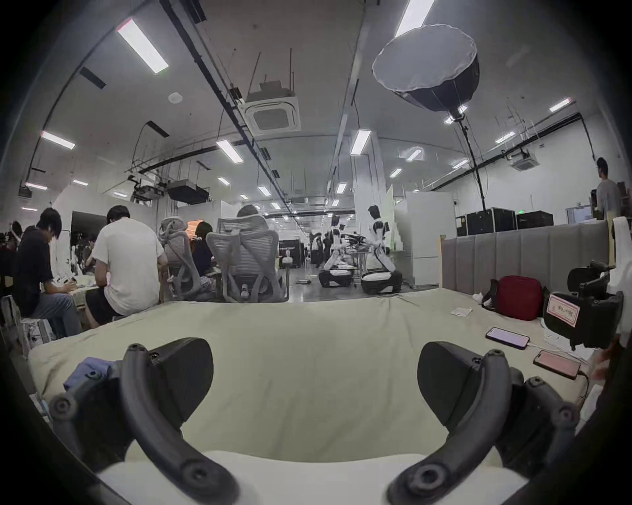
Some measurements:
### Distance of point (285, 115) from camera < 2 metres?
No.

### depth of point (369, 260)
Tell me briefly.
The depth at point (369, 260) is 4.0 metres.

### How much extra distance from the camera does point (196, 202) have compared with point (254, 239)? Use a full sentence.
Point (196, 202) sits deeper in the scene than point (254, 239), by 5.1 metres.

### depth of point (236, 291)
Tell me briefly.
Point (236, 291) lies at roughly 1.2 metres from the camera.

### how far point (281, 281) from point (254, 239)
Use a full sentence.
The segment joining point (281, 281) and point (254, 239) has a length of 0.5 metres.

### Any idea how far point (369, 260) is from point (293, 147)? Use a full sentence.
Taking depth into account, point (369, 260) and point (293, 147) are 5.0 metres apart.

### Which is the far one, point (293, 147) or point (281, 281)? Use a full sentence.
Comparing point (293, 147) with point (281, 281), the object at greater depth is point (293, 147).

